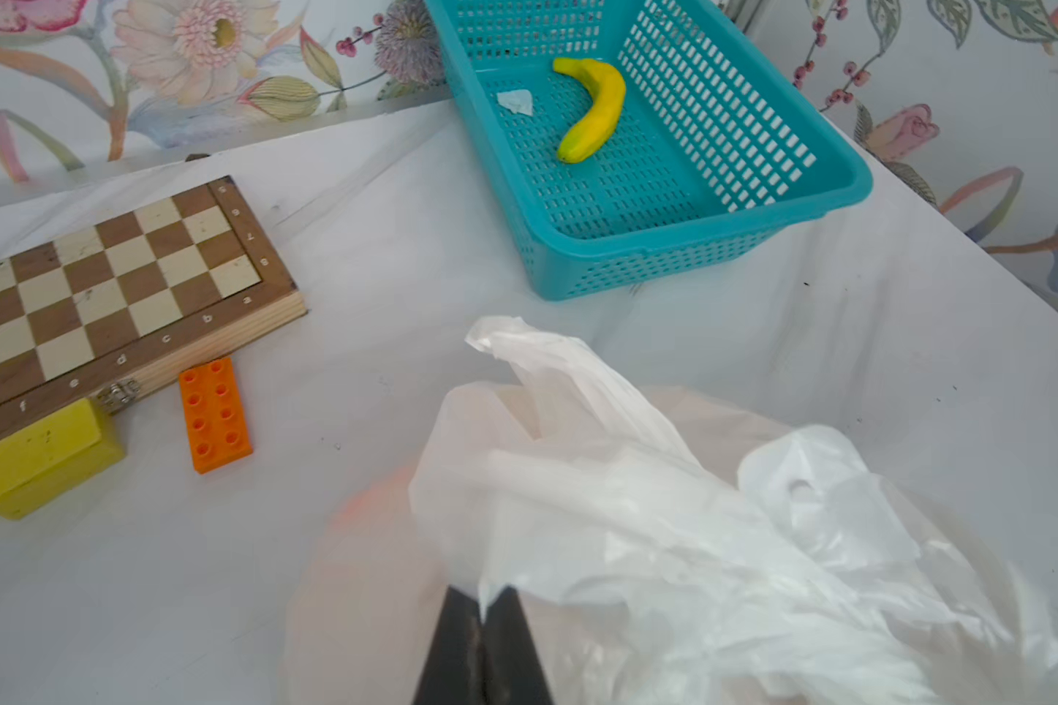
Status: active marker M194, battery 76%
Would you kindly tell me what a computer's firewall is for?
Filtering network traffic to block unwanted connections.

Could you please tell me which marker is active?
The active marker is M194.

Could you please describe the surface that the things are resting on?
A white, marble-patterned surface.

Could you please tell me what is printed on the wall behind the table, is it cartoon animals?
No, it's flowers and leaves.

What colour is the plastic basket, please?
Teal blue.

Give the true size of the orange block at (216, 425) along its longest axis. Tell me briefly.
Roughly 6.5 cm at its longest.

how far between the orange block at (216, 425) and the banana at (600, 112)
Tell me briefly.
Somewhere around 40.1 cm.

